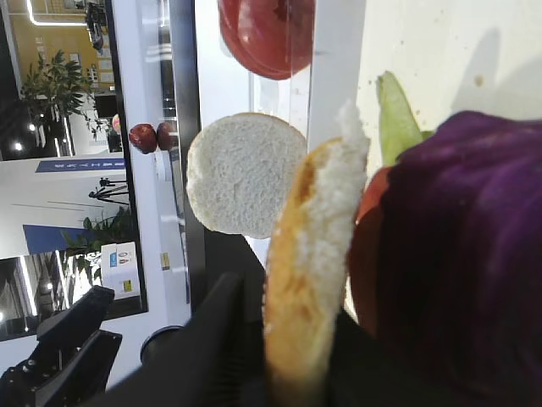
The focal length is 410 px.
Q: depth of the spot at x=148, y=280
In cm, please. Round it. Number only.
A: 159
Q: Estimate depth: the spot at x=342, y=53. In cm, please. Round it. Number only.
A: 22
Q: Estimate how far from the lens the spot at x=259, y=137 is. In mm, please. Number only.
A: 261
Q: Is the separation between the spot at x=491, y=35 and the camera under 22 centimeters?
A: Yes
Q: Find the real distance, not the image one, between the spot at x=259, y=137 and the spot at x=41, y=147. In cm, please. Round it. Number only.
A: 503
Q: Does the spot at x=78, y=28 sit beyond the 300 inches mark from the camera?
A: No
